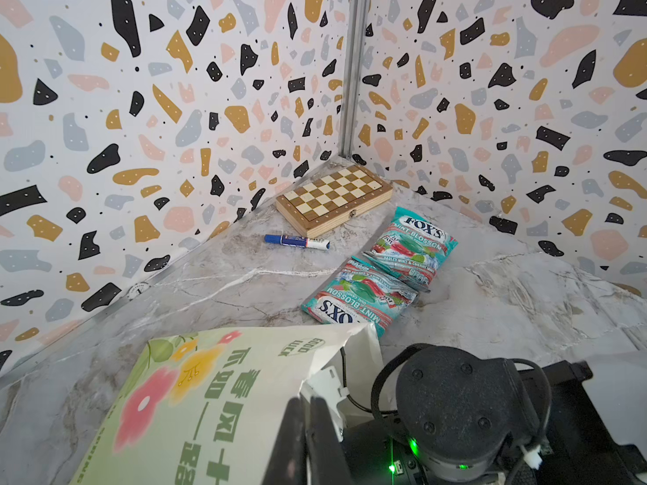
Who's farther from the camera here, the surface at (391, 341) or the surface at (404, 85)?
Farther: the surface at (404, 85)
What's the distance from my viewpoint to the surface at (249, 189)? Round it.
Close to 65 cm.
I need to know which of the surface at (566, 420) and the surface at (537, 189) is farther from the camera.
The surface at (537, 189) is the more distant one.
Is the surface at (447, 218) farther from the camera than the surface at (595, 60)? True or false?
true
